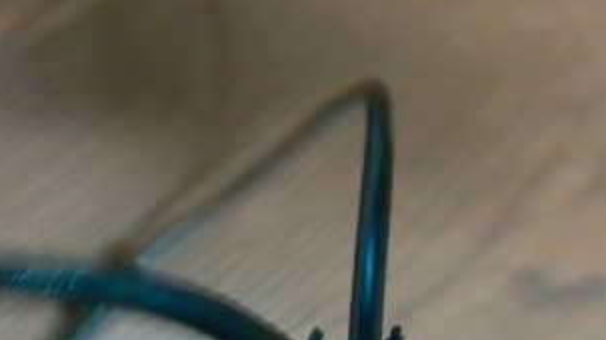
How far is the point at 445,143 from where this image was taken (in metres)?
0.26

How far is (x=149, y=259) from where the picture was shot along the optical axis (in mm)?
236

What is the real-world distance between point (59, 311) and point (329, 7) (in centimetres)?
15.0

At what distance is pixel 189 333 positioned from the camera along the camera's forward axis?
0.24 metres

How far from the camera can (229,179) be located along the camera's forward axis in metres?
0.24

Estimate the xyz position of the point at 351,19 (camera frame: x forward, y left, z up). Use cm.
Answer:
(25.7, -1.9, 6.0)

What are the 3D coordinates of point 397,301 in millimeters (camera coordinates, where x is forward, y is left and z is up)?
(250, -37, -51)

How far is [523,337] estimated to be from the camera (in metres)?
0.26

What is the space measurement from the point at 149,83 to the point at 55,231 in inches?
2.44

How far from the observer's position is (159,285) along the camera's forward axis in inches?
9.29

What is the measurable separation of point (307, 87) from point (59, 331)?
0.12 metres

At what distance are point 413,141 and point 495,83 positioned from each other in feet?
0.14

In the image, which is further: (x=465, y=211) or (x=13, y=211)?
(x=465, y=211)

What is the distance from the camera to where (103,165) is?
0.775 ft

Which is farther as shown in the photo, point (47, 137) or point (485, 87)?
point (485, 87)

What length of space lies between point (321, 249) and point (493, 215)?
0.238 ft

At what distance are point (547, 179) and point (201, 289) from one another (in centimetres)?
14.7

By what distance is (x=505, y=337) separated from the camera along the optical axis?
0.26m

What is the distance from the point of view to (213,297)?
239 mm

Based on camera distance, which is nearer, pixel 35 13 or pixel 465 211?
pixel 35 13

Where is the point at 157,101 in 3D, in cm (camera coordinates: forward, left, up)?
(24.1, 5.3, 2.5)
